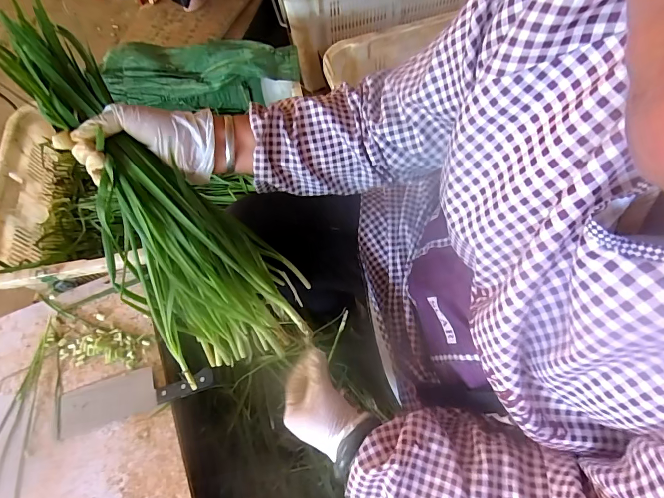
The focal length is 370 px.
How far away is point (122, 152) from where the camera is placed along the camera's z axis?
361 mm

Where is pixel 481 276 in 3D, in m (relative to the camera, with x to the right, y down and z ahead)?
(0.121, 0.023, 0.308)

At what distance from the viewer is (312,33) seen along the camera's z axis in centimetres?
110.7

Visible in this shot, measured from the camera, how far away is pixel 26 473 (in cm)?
55.1

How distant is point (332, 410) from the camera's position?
0.403 meters

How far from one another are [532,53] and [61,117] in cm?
40.2

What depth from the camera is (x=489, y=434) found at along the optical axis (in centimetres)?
37.0

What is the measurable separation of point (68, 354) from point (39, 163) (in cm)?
48.2

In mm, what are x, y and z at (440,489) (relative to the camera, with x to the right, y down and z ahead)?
(96, 215, 335)

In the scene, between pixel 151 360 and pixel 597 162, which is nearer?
pixel 597 162

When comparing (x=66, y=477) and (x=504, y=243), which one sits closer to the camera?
(x=504, y=243)

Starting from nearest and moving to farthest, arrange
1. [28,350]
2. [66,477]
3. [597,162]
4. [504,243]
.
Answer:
[597,162] → [504,243] → [66,477] → [28,350]

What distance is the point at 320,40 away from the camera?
1.148m

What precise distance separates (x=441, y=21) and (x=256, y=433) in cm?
101.1

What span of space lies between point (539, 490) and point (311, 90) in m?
1.284

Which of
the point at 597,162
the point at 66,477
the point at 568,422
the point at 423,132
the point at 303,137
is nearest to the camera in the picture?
the point at 597,162

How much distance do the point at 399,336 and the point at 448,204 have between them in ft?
0.850

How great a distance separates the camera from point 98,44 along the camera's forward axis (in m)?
1.421

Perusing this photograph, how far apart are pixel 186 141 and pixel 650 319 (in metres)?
0.387

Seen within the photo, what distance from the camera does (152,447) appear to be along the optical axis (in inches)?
22.15

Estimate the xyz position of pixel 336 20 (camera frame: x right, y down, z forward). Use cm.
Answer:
(1.2, -67.1, 109.9)

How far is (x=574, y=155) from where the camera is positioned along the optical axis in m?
0.227

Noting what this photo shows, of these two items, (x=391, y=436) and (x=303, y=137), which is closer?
(x=391, y=436)
